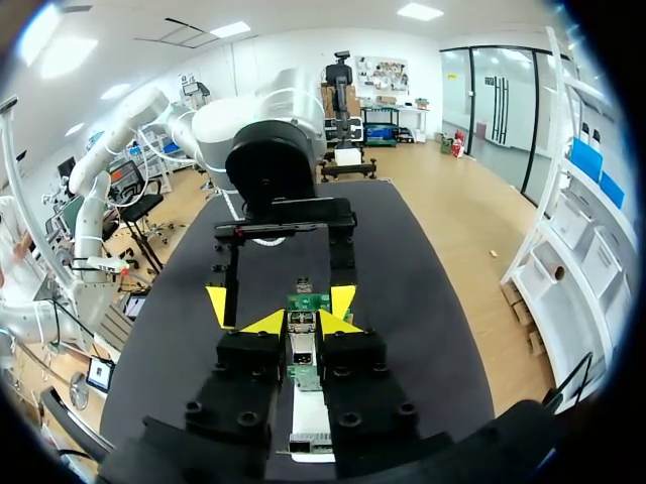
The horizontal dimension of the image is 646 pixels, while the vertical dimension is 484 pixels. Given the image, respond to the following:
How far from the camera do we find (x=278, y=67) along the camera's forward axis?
2972 mm

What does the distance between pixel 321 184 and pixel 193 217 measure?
212.5 centimetres

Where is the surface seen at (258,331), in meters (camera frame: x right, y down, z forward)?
(-0.023, 0.044, 0.087)

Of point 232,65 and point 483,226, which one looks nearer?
point 483,226

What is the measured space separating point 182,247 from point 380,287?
20.80 inches

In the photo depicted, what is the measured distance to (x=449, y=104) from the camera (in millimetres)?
3158

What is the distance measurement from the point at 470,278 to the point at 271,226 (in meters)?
1.533

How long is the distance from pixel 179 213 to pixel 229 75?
111.36 inches

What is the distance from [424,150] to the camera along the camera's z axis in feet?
10.547

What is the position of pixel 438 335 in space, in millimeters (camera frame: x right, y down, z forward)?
(210, 164, 273)

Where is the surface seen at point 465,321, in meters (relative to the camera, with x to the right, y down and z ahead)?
(0.274, 0.152, 0.277)

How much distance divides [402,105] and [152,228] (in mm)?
4711

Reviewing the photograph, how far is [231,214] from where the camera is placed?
2.104ft

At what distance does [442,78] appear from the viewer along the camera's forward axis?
293.0 cm

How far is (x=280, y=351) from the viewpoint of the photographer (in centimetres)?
7.8

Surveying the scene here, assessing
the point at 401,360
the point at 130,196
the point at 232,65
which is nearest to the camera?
the point at 401,360

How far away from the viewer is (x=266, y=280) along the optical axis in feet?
1.373

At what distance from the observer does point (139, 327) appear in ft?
1.073

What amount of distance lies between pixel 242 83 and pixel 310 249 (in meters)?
4.109

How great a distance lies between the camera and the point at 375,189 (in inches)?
26.32

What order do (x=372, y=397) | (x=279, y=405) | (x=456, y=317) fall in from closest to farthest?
(x=372, y=397)
(x=279, y=405)
(x=456, y=317)

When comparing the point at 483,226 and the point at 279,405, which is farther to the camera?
the point at 483,226

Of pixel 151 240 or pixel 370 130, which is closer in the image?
pixel 151 240
